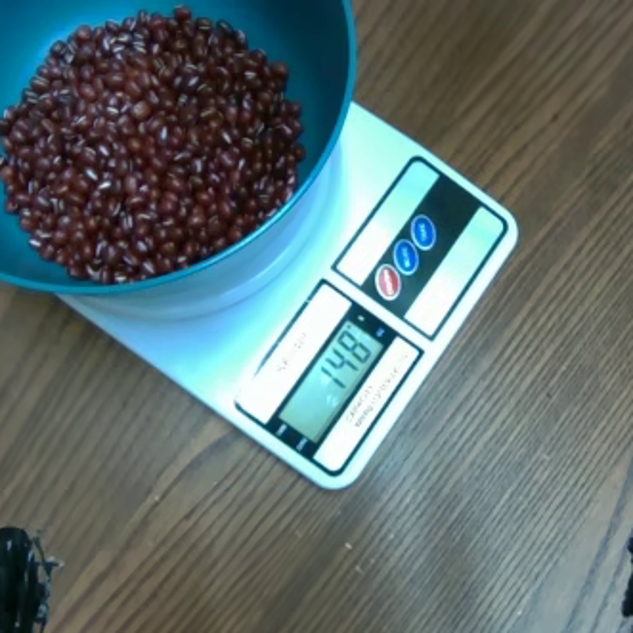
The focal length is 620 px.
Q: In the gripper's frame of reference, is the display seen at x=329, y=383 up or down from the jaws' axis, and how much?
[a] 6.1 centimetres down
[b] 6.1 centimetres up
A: a
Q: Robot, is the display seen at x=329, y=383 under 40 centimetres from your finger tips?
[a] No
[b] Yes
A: b
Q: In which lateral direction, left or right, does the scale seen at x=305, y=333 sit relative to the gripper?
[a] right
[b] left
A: b
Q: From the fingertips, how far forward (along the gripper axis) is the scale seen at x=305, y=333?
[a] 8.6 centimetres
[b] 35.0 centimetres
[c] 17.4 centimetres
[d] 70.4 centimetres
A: c
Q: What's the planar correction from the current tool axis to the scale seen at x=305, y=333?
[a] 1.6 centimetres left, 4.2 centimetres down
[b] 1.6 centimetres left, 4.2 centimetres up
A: a
